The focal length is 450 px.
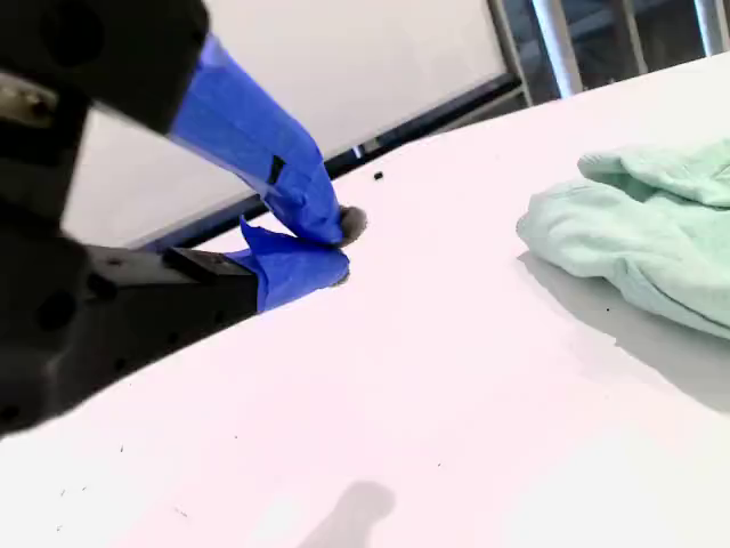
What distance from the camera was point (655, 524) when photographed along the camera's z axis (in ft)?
0.31

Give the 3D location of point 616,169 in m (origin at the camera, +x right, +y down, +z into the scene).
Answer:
(0.116, -0.052, 0.209)

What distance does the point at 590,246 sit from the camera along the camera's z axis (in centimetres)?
17.9

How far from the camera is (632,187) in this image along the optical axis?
0.676 ft

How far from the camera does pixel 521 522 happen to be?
107mm

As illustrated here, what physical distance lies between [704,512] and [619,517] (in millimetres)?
16

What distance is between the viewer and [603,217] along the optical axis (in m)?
0.18

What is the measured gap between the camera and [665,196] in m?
0.19

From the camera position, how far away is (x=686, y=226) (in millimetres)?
169

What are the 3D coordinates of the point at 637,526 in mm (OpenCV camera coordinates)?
(58, 53, 95)

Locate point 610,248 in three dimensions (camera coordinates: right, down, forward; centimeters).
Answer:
(9.2, -1.2, 17.0)

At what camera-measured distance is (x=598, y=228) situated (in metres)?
0.18

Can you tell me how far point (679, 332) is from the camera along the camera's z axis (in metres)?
0.14
